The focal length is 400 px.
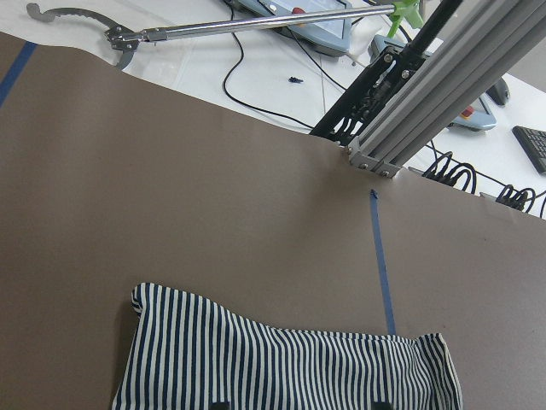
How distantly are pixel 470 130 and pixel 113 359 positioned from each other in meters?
0.91

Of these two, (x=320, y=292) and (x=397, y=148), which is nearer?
(x=320, y=292)

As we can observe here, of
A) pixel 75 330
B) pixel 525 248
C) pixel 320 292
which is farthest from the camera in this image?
pixel 525 248

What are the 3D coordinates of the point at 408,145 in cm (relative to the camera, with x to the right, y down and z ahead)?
(16.0, -7.3, 47.2)

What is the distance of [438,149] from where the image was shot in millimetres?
824

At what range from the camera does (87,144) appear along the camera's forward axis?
1.190 feet

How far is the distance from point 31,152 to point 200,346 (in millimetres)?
216

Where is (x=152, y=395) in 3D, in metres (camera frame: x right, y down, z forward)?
(-0.085, 0.132, 0.278)

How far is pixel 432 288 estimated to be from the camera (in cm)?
45.3

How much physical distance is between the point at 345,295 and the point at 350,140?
0.971 ft

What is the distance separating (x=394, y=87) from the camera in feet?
1.72

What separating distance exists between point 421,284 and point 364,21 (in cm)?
77.5

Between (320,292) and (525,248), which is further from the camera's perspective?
(525,248)

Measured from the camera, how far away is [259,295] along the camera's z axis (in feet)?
1.18

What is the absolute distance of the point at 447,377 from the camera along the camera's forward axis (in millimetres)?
380

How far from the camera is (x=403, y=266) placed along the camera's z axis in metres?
0.45

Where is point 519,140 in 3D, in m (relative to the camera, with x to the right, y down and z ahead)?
(0.632, -0.171, 1.015)

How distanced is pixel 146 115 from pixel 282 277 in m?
0.21

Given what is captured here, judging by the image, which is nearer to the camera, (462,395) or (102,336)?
(102,336)

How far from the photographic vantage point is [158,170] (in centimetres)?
38.1

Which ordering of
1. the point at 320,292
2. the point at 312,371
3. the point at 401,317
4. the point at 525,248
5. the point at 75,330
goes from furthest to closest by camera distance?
the point at 525,248
the point at 401,317
the point at 320,292
the point at 312,371
the point at 75,330

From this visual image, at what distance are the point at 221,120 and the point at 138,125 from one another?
0.10m

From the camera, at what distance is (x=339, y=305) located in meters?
0.39
